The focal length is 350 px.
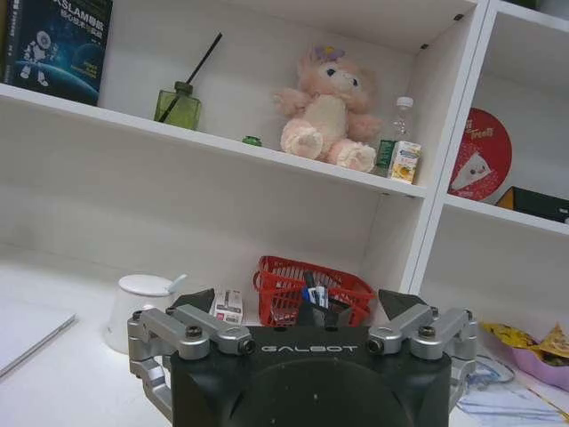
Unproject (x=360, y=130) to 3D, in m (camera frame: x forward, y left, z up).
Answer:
(0.718, -0.164, 0.178)

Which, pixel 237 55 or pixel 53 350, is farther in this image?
pixel 237 55

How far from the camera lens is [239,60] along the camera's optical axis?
780 mm

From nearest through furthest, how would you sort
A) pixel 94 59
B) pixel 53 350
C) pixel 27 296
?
pixel 53 350, pixel 27 296, pixel 94 59

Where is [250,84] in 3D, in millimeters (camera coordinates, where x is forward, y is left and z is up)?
(787, 71, 299)

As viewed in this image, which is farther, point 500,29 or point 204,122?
point 204,122

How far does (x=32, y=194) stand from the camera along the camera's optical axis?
787 millimetres

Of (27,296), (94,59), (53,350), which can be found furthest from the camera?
(94,59)

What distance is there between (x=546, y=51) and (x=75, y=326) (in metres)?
0.963

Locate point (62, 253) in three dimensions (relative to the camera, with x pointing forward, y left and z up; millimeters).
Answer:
(802, 511, -85)

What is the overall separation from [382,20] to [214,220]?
551 millimetres

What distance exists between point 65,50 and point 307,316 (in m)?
0.681

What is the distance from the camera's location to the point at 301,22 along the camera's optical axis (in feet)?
2.508

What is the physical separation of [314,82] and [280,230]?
33.8 cm

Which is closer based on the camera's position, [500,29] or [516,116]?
[500,29]

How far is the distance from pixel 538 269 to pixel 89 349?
3.306 feet

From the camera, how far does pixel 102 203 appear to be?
0.797 m

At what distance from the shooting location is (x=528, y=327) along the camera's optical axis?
2.935ft

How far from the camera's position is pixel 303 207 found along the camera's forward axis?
0.823 meters

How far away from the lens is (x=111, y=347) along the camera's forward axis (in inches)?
19.10

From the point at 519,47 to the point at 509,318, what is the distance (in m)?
0.643

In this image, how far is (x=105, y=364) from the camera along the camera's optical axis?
1.472 ft

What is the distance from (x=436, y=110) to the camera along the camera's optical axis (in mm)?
634
